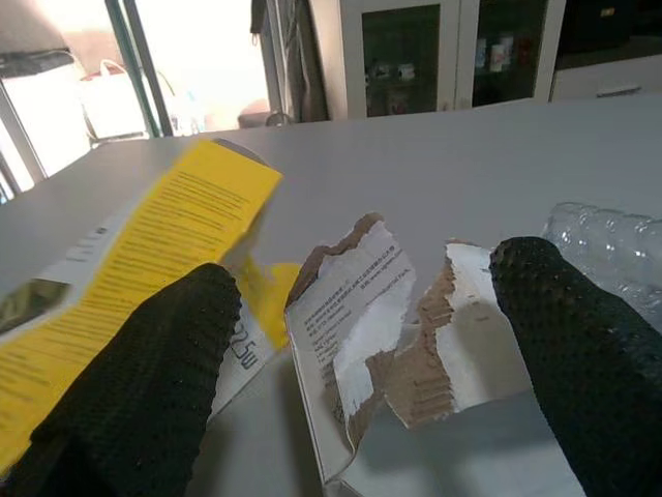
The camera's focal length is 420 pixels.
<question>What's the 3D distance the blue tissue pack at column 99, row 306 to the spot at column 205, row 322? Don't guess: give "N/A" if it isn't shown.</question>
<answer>N/A</answer>
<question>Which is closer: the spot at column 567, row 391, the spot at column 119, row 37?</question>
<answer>The spot at column 567, row 391 is nearer.</answer>
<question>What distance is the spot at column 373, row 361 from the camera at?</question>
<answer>Maybe 11.2 cm.</answer>
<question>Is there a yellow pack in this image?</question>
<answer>yep</answer>
